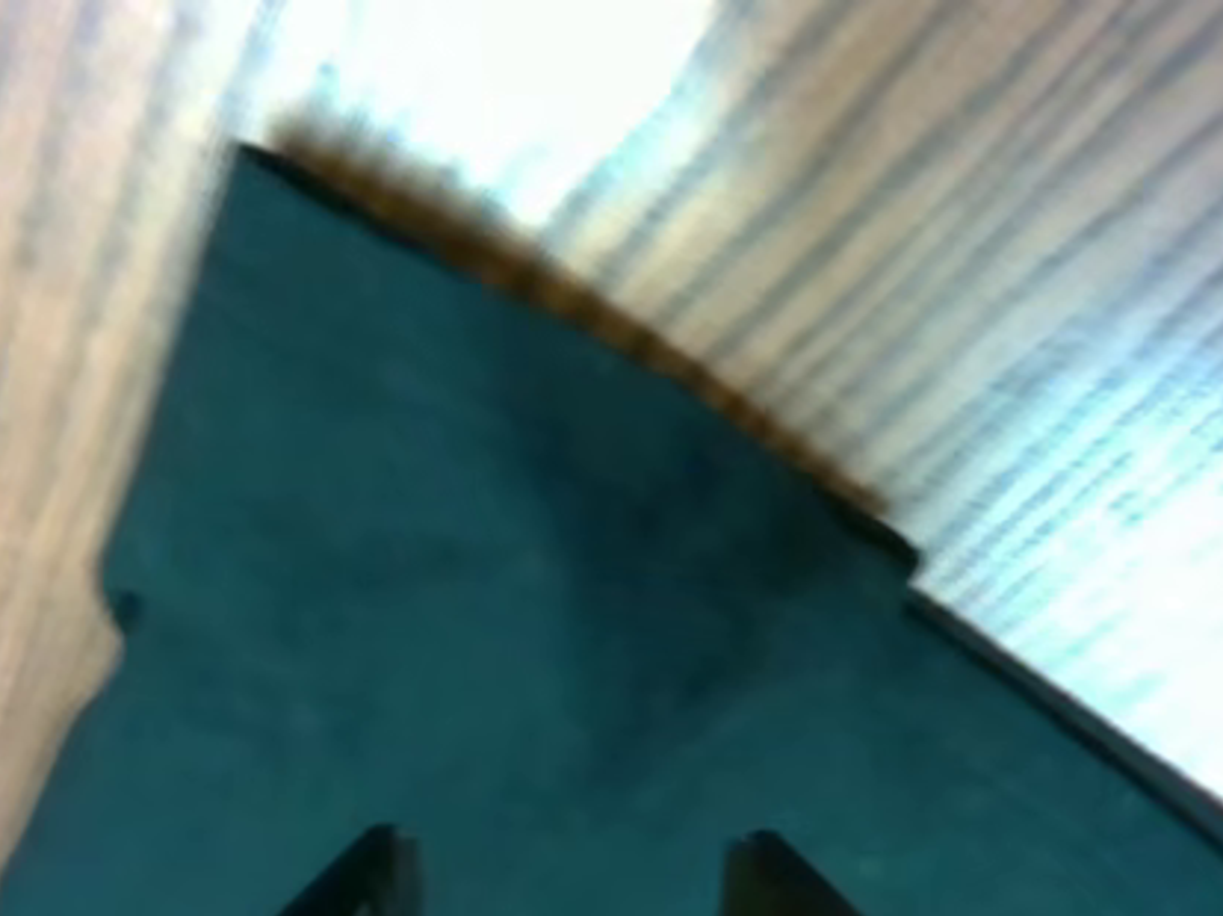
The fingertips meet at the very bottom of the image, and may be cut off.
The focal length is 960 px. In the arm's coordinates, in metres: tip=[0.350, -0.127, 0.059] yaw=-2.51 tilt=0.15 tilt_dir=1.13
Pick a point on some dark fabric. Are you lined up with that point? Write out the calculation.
Dark fabric: at (521, 624)
Going straight down, the gripper lands at: (623, 561)
Error right in the picture ≈ -0.016 m
Error up in the picture ≈ -0.014 m
Picture right, in the arm's axes = (cos(yaw), sin(yaw)) = (cos(-2.51), sin(-2.51)) = (-0.807, -0.590)
Picture up, in the arm's axes = (-sin(yaw), cos(yaw)) = (0.590, -0.807)
Move = error right × picture right + error up × picture up = -0.016 × (-0.807, -0.590) + (-0.014) × (0.590, -0.807) = (0.005, 0.021) m
New position = tip + move = (0.350, -0.127) + (0.005, 0.021) = (0.355, -0.106) m
Distance to move = √(0.005² + 0.021²) = 0.022 m
Lined up (within 0.02 m)? 0.022 ≥ 0.02, so no
